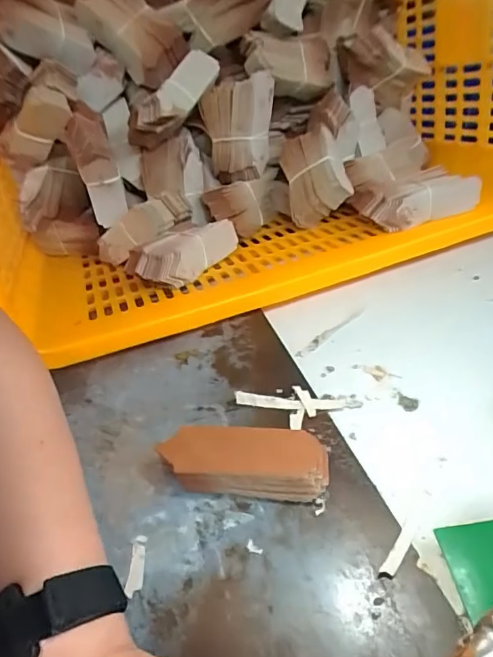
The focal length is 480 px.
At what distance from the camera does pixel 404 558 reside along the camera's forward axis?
1.021 feet

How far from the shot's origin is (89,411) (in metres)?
0.425

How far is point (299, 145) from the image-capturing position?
0.610 metres

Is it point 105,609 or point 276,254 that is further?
point 276,254

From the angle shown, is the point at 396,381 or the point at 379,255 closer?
the point at 396,381

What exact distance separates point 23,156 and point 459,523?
57.8 centimetres

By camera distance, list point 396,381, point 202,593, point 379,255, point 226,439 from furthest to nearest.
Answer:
point 379,255 > point 396,381 > point 226,439 > point 202,593

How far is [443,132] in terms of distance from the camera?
0.696 meters

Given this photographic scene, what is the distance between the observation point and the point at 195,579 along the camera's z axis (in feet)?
1.022

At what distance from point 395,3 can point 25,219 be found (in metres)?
0.559

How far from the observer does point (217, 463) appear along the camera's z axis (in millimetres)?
336

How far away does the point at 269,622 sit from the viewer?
29.1 centimetres

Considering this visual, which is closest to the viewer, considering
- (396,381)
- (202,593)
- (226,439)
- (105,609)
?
(105,609)

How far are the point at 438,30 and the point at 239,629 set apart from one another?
691 mm

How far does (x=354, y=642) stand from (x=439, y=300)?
0.337 meters

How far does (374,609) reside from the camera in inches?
11.44

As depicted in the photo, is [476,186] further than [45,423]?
Yes

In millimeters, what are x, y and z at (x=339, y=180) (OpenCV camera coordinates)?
(105, -168, 546)

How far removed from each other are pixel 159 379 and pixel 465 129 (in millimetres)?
514

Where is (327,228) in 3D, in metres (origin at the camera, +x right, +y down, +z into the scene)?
(0.099, -0.122, 0.586)

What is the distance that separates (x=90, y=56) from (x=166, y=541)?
535mm

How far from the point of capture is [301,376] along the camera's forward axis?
0.421 metres

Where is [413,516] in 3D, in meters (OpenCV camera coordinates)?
(0.115, 0.129, 0.331)
